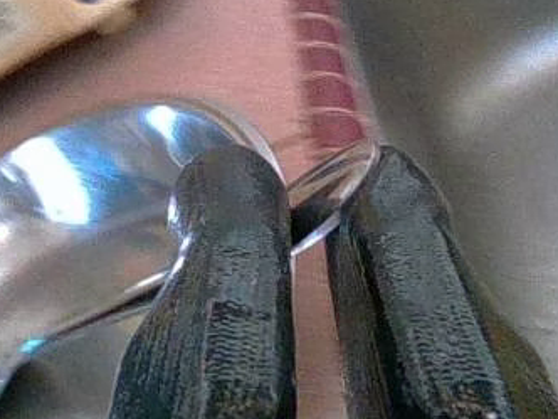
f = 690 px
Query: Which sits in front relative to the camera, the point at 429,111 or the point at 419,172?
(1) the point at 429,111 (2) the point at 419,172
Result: (2)
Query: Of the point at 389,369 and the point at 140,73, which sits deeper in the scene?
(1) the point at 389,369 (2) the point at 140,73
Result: (2)
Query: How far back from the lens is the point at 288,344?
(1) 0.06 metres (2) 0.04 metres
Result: (1)
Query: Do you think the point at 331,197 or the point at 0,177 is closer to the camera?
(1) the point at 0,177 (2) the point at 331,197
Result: (2)
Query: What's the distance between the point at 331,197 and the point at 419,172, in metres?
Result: 0.01 metres
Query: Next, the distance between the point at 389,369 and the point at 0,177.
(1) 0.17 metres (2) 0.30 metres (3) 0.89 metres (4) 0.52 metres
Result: (1)
